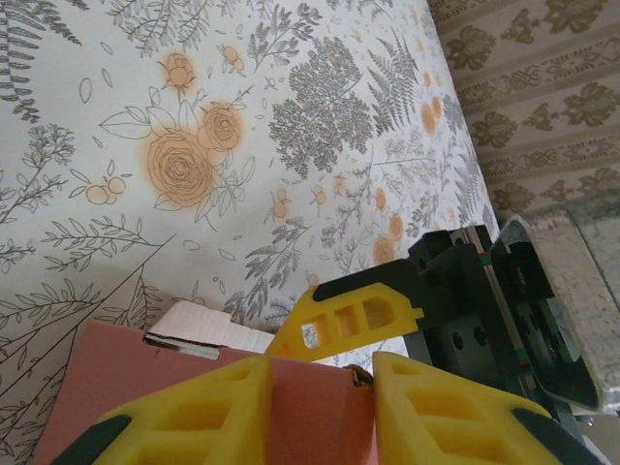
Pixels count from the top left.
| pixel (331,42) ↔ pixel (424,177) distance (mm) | 199 |
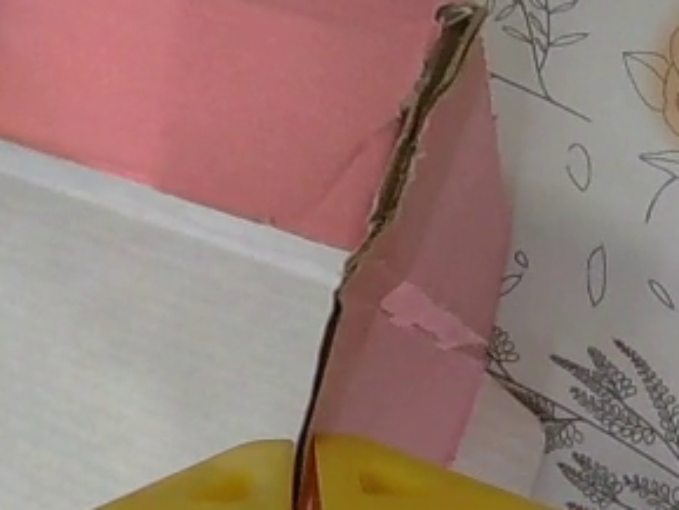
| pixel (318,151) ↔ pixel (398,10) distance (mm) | 16 |
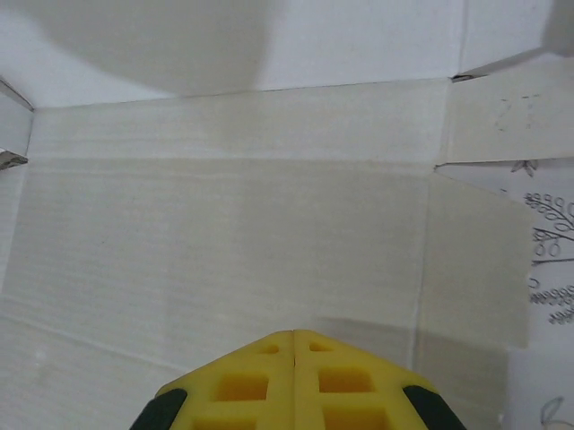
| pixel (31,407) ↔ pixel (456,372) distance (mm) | 182 |
